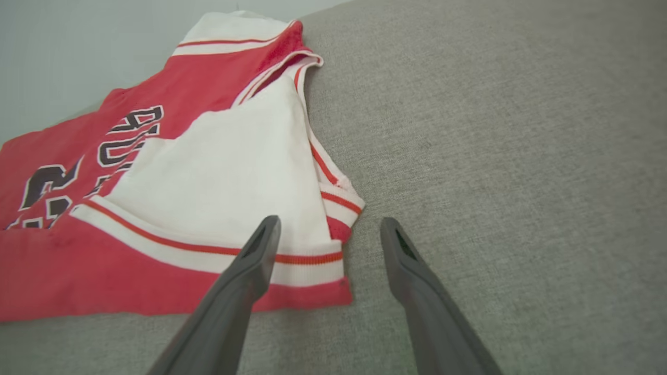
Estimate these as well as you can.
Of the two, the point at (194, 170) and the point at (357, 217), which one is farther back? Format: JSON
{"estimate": "point at (194, 170)"}
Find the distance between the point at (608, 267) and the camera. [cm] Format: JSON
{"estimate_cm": 9}
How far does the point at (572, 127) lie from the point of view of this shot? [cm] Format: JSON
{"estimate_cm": 12}
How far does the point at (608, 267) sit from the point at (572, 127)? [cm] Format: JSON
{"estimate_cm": 7}
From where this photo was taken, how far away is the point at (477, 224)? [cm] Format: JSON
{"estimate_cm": 11}
